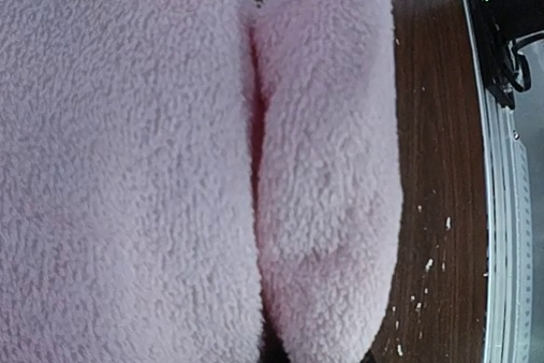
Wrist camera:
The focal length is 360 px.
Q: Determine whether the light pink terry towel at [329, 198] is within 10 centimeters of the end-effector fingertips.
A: yes
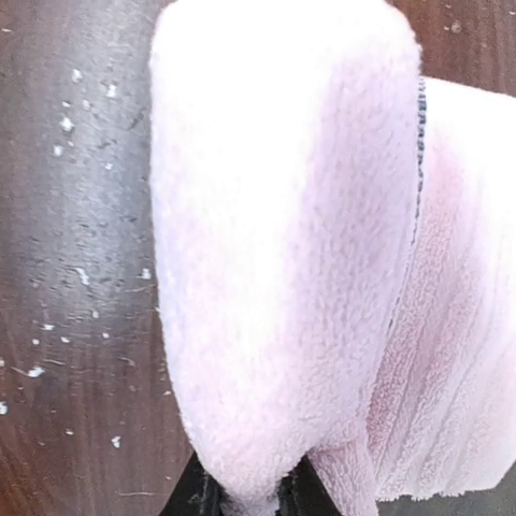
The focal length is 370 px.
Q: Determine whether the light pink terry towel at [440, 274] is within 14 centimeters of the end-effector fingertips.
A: yes
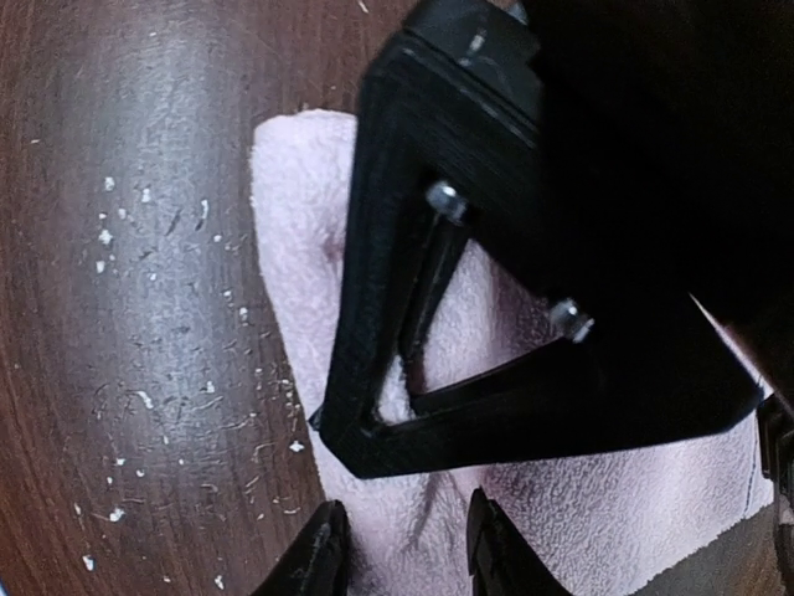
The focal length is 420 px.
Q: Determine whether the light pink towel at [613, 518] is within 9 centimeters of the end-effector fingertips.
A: yes
